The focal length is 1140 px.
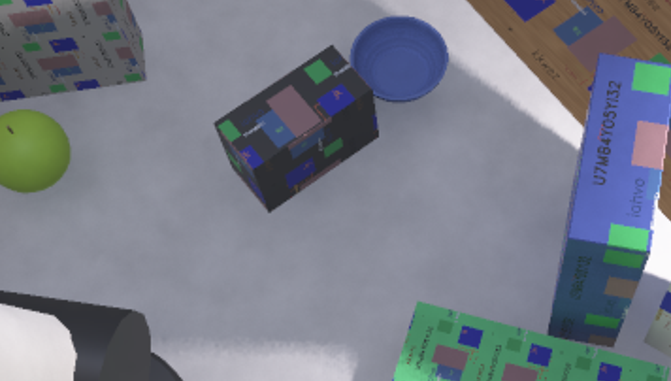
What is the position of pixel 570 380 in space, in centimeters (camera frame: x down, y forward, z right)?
(15.4, 90.7, 19.0)

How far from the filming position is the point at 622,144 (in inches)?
31.03

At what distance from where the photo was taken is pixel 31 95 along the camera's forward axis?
1098 mm

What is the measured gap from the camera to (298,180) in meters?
1.01

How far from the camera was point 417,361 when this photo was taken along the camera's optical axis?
92.8cm

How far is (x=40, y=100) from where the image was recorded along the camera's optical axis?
1099 millimetres

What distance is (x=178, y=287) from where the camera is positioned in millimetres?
1004

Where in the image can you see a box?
(613, 198)

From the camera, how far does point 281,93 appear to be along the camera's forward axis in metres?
0.98

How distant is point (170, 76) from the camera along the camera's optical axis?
1.10m
